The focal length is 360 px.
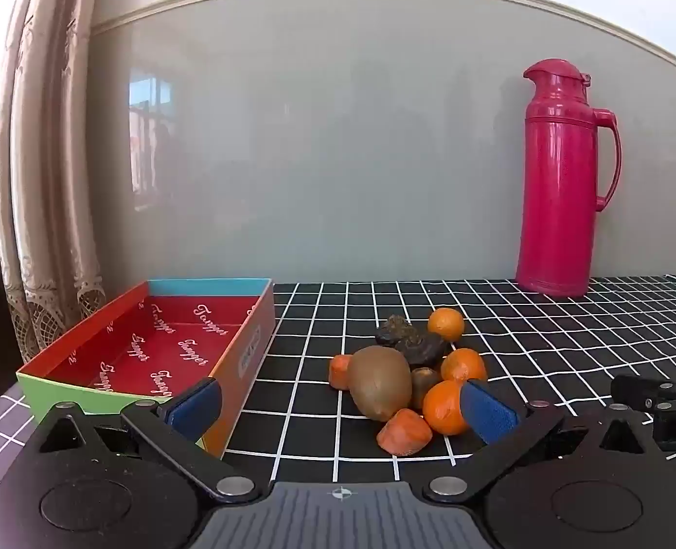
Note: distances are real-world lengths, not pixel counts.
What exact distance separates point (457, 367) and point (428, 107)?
0.46m

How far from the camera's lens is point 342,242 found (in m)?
0.61

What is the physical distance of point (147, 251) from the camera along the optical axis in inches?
24.67

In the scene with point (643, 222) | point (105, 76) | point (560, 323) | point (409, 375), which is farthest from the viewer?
point (643, 222)

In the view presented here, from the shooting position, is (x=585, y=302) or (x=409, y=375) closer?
(x=409, y=375)

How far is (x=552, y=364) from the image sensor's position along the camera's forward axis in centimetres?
31.9

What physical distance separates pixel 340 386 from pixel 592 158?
51.7 cm

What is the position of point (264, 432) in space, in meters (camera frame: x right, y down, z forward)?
(-0.055, 0.116, 0.245)

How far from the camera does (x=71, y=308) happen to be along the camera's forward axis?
1.809ft

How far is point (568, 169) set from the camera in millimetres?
462

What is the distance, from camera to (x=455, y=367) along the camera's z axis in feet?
0.89

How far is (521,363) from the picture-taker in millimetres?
327

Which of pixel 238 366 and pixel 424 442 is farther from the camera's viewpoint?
pixel 238 366

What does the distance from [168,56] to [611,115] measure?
30.45 inches

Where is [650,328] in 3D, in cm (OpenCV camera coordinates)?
(44.7, 7.0, 36.9)

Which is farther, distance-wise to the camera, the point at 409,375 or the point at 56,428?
the point at 409,375

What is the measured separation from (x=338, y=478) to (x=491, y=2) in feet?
2.49

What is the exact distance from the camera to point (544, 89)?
46.1 cm

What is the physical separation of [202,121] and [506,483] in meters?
0.66

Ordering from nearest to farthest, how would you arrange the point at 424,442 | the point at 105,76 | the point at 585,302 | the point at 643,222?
the point at 424,442 → the point at 585,302 → the point at 105,76 → the point at 643,222

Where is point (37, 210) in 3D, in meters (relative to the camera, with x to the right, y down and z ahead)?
(-0.526, -0.120, 0.465)

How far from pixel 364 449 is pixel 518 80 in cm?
64.1

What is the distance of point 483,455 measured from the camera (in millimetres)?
66
